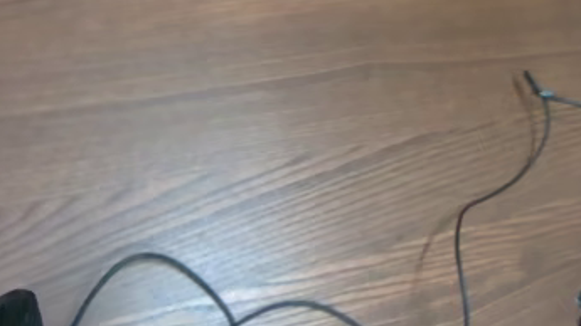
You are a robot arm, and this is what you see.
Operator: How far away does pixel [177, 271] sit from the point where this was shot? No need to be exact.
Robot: About 53 cm
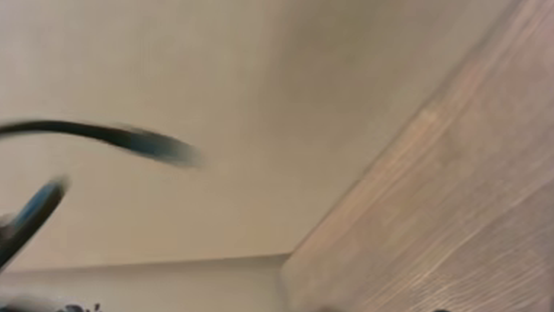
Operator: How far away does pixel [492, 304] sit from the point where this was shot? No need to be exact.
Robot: About 50 cm
